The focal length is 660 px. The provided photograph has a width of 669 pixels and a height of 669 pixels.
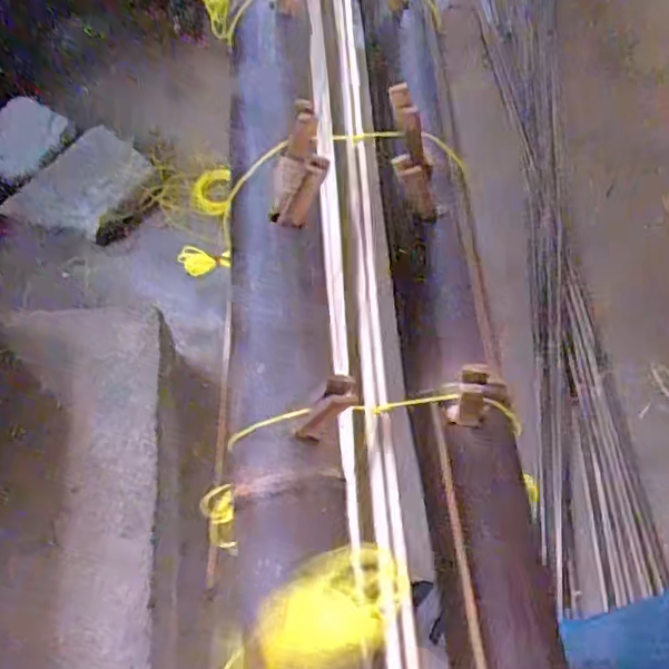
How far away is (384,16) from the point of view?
0.54 m

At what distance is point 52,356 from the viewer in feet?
3.38

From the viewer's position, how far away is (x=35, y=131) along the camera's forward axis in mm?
1407

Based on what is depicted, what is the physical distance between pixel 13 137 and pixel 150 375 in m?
0.69

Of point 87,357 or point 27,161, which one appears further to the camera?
point 27,161

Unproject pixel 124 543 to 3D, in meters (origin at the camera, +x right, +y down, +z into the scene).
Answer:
(-0.311, 0.309, 0.972)

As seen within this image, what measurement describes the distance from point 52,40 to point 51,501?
0.86m

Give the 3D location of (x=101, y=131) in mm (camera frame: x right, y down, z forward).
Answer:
(-490, -426, 1407)

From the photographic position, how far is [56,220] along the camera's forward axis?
142.1cm

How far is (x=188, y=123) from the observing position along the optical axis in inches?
53.39

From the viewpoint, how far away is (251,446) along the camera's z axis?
0.36 metres

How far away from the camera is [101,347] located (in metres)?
1.07

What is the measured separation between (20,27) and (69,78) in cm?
11.6

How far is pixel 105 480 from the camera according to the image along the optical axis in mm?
1001

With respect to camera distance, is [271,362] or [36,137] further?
[36,137]

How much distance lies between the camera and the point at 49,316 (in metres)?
1.05

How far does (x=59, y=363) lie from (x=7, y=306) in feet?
0.41

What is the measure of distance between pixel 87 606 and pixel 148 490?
0.18 metres

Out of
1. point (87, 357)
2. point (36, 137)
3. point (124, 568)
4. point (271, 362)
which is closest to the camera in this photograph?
point (271, 362)

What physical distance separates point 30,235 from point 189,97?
1.483ft

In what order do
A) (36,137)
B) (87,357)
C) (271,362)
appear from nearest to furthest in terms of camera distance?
(271,362) → (87,357) → (36,137)

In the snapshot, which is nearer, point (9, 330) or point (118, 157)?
point (9, 330)

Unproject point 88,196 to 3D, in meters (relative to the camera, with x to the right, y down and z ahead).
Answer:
(-0.533, -0.298, 1.444)
